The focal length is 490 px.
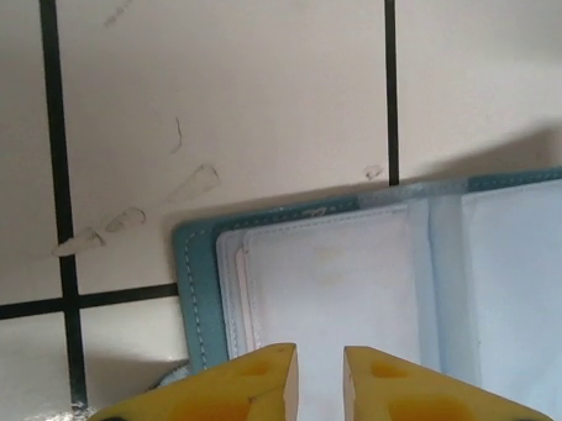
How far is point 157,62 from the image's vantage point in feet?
0.442

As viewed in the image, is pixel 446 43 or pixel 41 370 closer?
pixel 41 370

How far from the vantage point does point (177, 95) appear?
137 millimetres

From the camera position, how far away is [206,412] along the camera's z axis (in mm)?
73

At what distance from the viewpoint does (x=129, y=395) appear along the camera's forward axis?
14.2cm

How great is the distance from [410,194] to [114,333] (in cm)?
10.1

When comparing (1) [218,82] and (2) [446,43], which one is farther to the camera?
(2) [446,43]

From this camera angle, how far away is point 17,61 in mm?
125

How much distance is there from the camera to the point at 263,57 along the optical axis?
144 millimetres

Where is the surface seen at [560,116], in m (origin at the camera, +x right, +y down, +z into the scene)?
(0.109, -0.037, 0.182)

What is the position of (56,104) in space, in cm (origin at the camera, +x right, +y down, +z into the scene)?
(-5.8, -2.7, 12.8)

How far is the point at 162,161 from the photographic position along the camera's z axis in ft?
0.453

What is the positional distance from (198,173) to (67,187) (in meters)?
0.034

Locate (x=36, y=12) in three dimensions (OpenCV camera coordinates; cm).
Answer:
(-6.2, -5.0, 12.5)

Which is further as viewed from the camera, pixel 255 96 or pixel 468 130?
pixel 468 130

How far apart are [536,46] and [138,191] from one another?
15.1 centimetres

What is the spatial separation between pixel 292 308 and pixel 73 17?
10.0 cm

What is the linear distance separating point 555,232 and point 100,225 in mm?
143

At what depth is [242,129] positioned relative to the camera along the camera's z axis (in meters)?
0.144

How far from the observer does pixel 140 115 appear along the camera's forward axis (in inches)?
5.31

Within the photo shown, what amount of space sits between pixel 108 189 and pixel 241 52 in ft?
0.177
